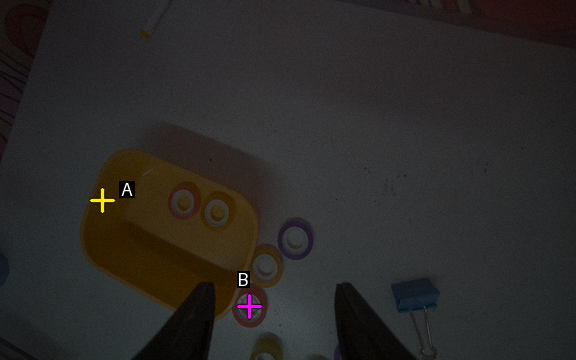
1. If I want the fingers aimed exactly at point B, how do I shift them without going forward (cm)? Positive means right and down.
(-5.0, +21.7)
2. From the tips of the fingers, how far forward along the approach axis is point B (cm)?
13.5
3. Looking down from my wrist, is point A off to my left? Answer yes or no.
yes
